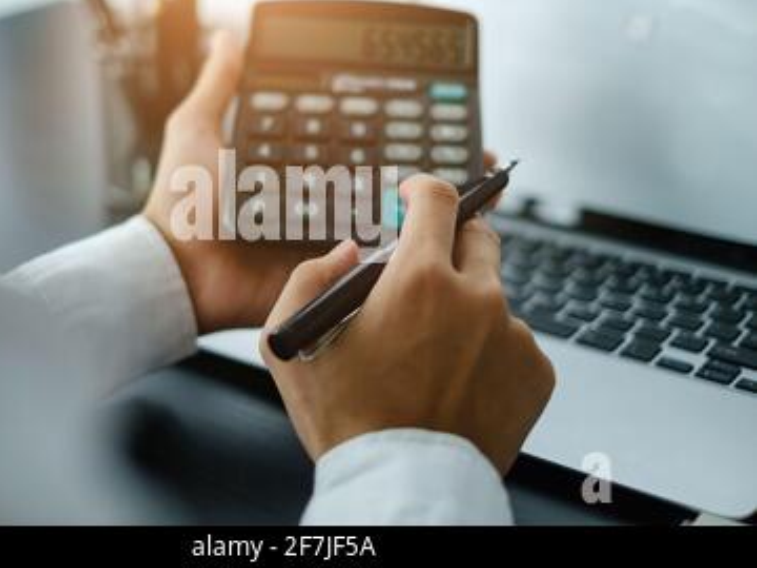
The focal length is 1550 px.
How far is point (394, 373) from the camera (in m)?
0.660
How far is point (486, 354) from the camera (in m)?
0.672
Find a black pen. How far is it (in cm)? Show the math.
Pixel: (364, 282)
Endpoints: (274, 352), (516, 165)
Apparent size = √((516 - 274)² + (352 - 165)²) = 306 px
Actual size ≈ 13.2 cm
Distance from the camera = focal length × actual size / apparent size = 1550 × 13.2 / 306 = 66.9 cm
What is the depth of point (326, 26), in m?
0.896
